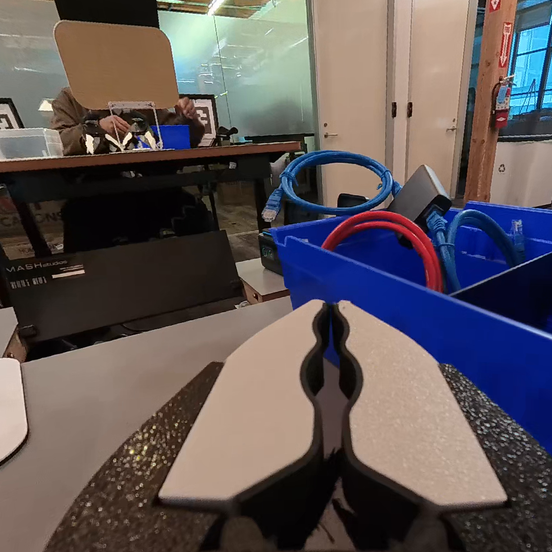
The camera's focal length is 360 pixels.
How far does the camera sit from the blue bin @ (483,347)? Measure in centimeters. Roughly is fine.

I'd say 13 centimeters.

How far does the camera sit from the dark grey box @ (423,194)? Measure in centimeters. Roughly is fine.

I'd say 31 centimeters.

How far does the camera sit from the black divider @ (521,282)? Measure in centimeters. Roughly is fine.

I'd say 25 centimeters.

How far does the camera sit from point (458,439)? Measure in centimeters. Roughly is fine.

I'd say 7 centimeters.

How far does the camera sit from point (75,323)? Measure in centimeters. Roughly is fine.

I'd say 46 centimeters.

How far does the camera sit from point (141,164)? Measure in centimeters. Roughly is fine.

I'd say 163 centimeters.

